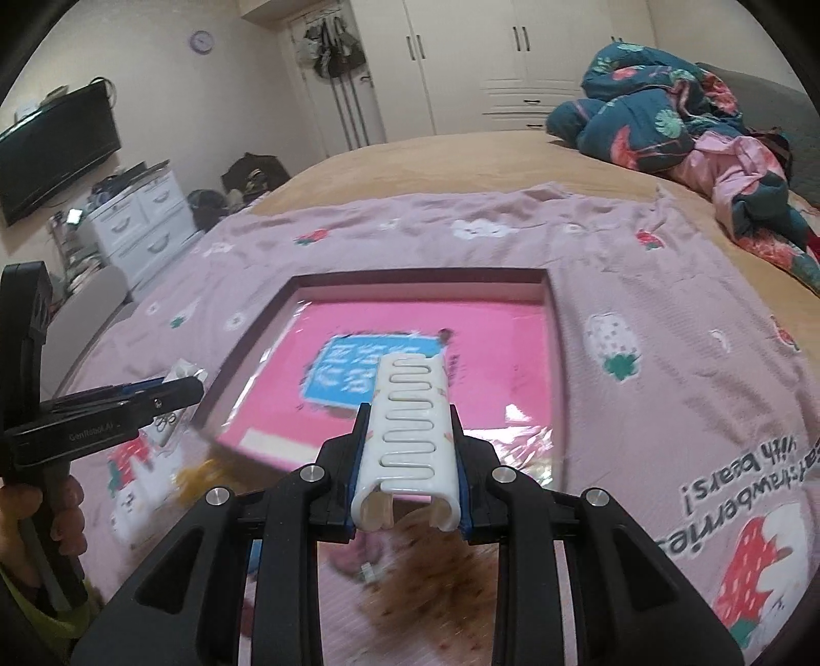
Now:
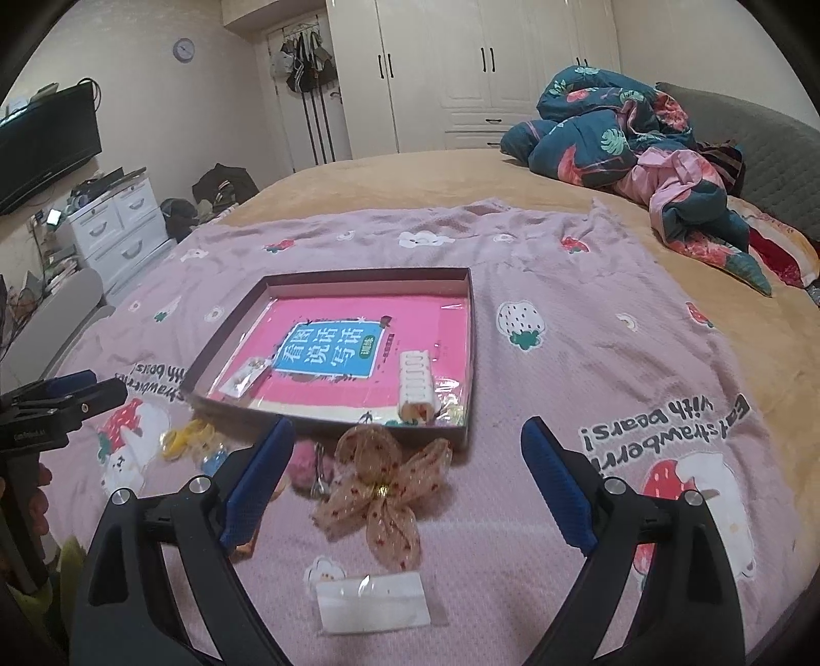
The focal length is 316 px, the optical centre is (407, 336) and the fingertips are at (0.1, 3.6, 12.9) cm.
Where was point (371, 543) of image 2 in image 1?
[432, 646]
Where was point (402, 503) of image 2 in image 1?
[475, 604]
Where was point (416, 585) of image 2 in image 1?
out of view
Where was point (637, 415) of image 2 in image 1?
[732, 462]
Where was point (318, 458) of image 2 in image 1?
[365, 537]
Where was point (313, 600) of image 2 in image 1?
out of view
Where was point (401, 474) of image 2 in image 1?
[475, 569]
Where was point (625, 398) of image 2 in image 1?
[724, 443]
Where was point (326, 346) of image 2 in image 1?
[370, 369]
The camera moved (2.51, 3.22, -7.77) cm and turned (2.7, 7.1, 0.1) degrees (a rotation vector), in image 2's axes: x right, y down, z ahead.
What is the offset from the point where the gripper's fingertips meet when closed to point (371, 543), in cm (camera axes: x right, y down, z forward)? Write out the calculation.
In image 1: (432, 646)
Lens distortion: too large to triangulate
Depth by eye ≈ 18.0 cm
Right of the camera ≈ -2.4 cm
Down from the camera ≈ 14.1 cm
Offset = (right, down, depth) − fingertips = (-2.4, 14.1, 18.0) − (0.1, 3.6, 12.9) = (-2.5, 10.5, 5.1) cm
Between the fingers? no
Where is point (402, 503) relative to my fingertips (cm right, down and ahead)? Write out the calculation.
In image 1: (475, 604)
Lens distortion: too large to triangulate
Depth by eye ≈ 19.5 cm
Right of the camera ≈ -0.4 cm
Down from the camera ≈ 11.5 cm
Offset = (right, down, depth) − fingertips = (-0.4, 11.5, 19.5) − (0.1, 3.6, 12.9) = (-0.5, 7.9, 6.6) cm
Between the fingers? no
